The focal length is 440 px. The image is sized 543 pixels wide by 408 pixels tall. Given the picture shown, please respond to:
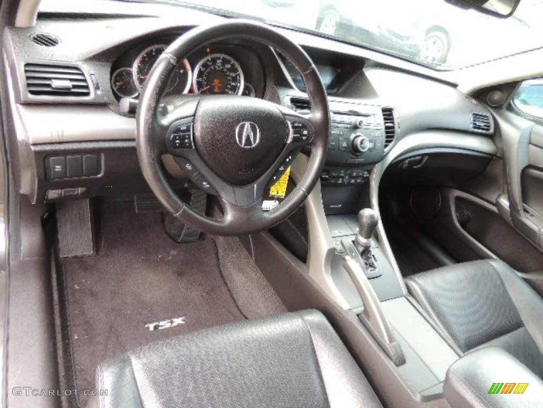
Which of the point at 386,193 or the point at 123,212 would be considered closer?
the point at 123,212

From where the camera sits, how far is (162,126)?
3.40ft

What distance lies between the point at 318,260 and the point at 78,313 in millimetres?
958

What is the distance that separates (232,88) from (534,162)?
5.10 feet

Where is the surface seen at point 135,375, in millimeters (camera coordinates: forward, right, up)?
(989, -303, -382)

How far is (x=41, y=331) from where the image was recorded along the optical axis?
4.64 feet

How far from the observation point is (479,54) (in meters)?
2.34

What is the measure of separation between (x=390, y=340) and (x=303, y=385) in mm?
300

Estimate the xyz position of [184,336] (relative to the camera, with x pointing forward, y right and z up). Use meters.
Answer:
(1.12, -0.22, -0.33)

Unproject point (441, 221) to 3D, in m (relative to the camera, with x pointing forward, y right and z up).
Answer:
(2.58, 0.99, -0.10)

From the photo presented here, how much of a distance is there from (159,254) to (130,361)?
3.37ft

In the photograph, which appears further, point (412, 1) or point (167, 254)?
point (412, 1)

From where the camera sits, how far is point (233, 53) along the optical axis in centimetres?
153

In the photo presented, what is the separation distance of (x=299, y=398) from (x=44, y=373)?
780 mm

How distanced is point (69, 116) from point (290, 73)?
2.83 ft

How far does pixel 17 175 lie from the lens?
56.1 inches

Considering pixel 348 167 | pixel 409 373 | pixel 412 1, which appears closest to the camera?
pixel 409 373

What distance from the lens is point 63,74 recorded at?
1.26 meters

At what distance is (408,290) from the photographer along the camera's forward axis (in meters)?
1.57

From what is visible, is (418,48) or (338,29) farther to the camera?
(418,48)

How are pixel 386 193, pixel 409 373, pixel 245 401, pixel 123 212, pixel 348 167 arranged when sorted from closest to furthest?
1. pixel 245 401
2. pixel 409 373
3. pixel 348 167
4. pixel 123 212
5. pixel 386 193

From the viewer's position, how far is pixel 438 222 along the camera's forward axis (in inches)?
102

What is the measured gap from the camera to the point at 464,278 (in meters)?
1.64
